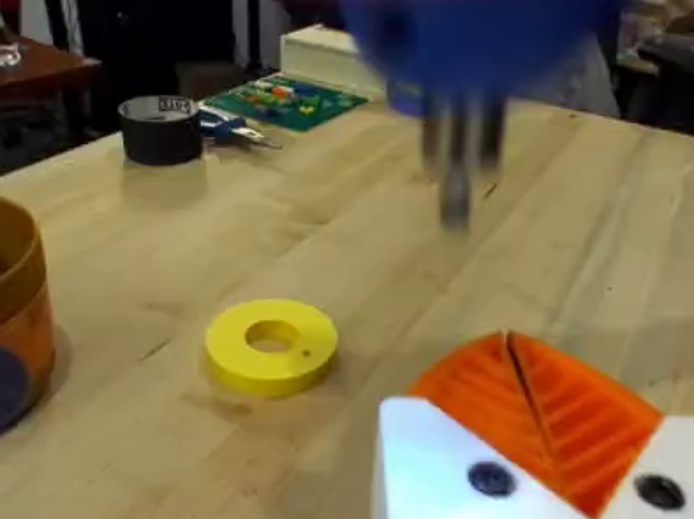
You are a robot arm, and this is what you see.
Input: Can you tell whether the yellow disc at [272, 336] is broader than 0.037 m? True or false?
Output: true
